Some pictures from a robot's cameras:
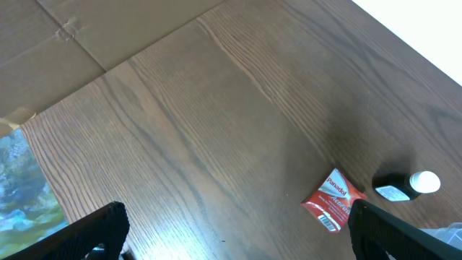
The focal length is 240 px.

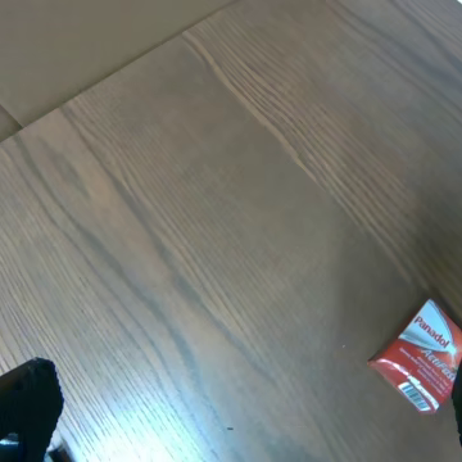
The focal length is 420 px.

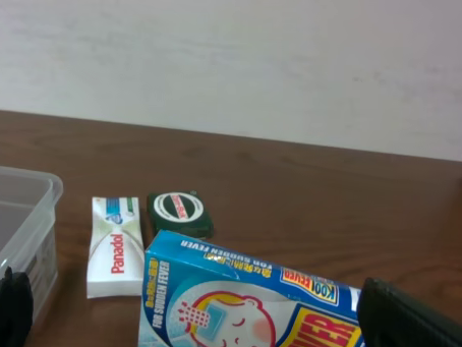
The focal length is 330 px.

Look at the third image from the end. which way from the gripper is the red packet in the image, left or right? right
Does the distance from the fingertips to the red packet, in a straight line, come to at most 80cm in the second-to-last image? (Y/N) Y
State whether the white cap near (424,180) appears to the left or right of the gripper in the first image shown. right
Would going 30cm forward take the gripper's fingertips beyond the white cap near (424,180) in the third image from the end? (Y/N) Y
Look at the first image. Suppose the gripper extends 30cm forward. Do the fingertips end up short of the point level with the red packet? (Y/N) N
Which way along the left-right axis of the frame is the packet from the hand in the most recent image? left
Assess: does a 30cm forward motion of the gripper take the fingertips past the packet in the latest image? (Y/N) Y
